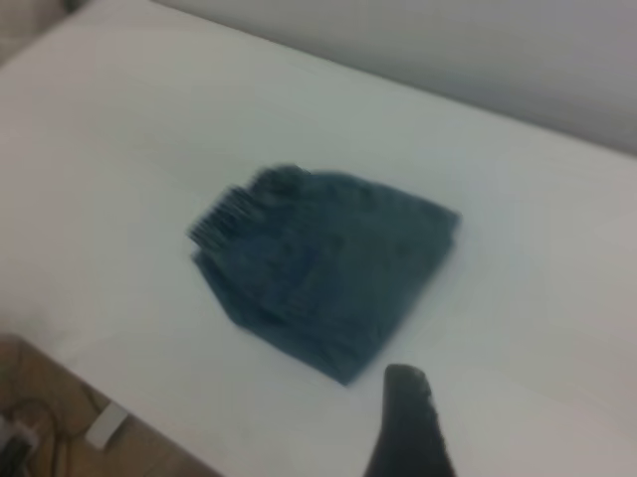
Input: What distance separates the surface at <452, 450> from the camera? (in centimetres) No need to be exact.
Output: Approximately 56 cm
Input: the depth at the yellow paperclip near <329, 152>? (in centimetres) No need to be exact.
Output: Not found
Input: Say the depth of the surface at <630, 345>. (in centimetres) No need to be exact.
Output: Approximately 59 cm
Input: Is the pants near <323, 279> at less than 27 cm from the camera? Answer yes or no.
Output: No
